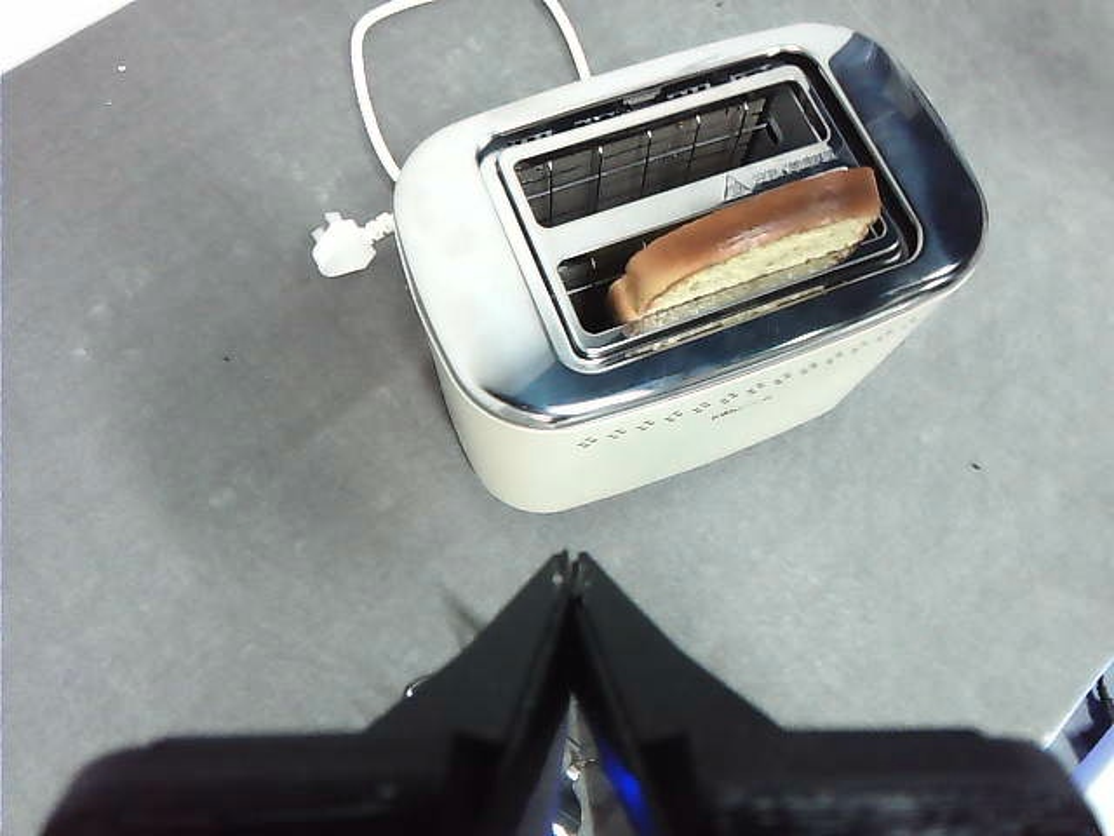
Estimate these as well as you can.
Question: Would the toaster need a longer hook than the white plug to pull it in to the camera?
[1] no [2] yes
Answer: [1] no

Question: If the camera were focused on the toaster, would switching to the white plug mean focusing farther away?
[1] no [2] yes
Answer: [2] yes

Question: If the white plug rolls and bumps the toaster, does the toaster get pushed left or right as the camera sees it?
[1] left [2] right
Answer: [2] right

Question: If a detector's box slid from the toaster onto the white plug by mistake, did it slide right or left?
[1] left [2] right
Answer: [1] left

